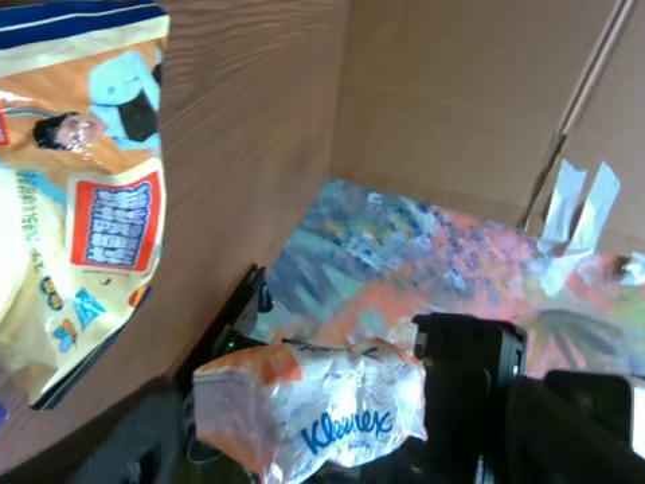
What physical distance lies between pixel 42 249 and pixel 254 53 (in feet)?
1.043

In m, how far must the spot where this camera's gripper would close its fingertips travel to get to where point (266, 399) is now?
0.037

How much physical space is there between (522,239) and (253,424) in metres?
0.935

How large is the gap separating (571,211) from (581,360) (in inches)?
16.71

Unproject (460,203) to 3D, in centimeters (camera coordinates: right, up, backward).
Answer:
(29.6, 8.2, -93.1)

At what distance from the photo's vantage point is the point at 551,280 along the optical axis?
3.173 feet

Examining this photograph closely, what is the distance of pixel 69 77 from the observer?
173 millimetres

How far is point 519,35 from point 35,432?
842 millimetres

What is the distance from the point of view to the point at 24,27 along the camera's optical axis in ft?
0.540

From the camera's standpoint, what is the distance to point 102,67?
0.188 m

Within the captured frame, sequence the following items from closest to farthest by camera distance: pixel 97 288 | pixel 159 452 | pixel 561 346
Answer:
pixel 159 452 < pixel 97 288 < pixel 561 346

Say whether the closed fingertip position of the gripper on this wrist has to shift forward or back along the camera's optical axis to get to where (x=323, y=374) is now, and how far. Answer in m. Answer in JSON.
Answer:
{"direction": "forward", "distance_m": 0.035}

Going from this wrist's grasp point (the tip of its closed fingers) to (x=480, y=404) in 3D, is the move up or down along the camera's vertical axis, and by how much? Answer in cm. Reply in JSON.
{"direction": "down", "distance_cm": 3.4}

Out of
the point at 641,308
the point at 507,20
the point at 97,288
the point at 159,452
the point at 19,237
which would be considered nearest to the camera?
the point at 159,452

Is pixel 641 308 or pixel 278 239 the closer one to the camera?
pixel 278 239

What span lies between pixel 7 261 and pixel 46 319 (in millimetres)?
37

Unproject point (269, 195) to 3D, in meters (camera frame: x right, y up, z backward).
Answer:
(-0.077, 0.068, -0.643)

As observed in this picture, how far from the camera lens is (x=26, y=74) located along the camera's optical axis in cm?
15.8

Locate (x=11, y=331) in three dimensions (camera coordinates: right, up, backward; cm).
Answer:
(-16.6, -4.8, -23.6)

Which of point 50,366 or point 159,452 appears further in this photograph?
point 50,366

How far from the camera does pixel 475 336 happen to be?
20.1 centimetres

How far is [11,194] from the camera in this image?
0.204 meters

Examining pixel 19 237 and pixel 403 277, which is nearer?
pixel 19 237

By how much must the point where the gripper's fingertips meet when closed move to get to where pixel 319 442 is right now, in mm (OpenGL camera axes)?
(-3, -22, -27)

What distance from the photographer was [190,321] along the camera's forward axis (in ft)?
1.613

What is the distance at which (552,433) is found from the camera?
0.234ft

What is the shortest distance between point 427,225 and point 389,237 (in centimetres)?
10.0
